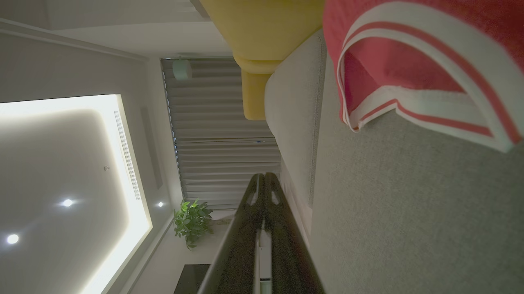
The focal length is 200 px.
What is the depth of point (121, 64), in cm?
256.8
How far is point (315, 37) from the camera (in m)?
0.552
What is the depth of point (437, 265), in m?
0.134
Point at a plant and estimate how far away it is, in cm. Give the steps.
Location: (191, 217)
Edge pixels: (175, 234), (208, 209)
Size in the image = √((208 - 175)² + (234 - 209)²) = 41 px
Actual size ≈ 71.8 cm
Depth = focal length · actual size / size in the image = 200 · 71.8 / 41 = 350.2 cm
